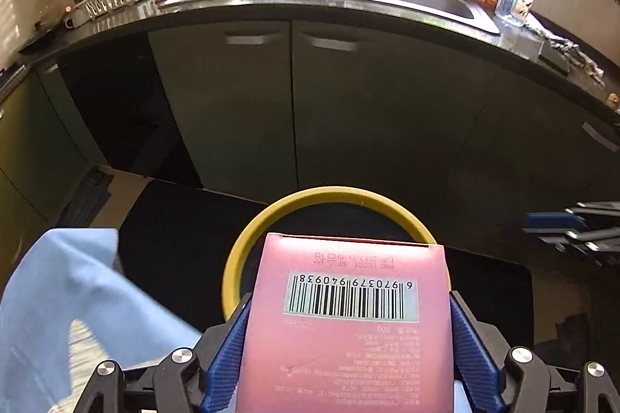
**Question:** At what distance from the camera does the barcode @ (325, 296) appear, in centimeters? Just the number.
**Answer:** 10.3

